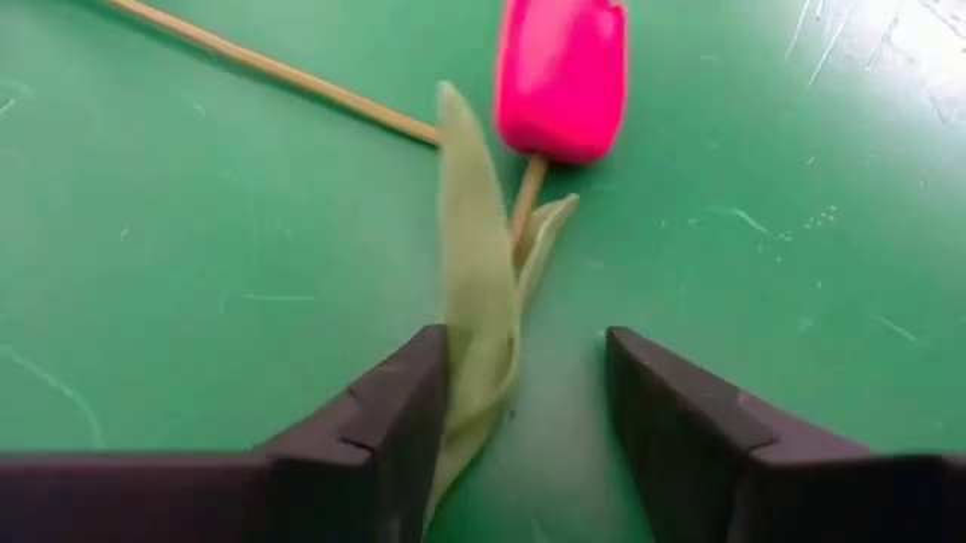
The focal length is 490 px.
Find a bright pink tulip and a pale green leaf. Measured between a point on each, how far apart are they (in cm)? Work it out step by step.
Bright pink tulip: pixel (562, 76), depth ≈ 9.8 cm
Pale green leaf: pixel (476, 347), depth ≈ 9.8 cm
Difference across the image ≈ 5.7 cm
Depth difference = 9.8 - 9.8 = 0.0 cm
Straight-line distance = sqrt(difference across the image^2 + depth difference^2) = sqrt(5.7^2 + 0.0^2) = 5.7 cm
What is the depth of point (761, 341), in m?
0.100
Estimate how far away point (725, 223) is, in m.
0.112
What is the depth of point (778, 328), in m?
0.101
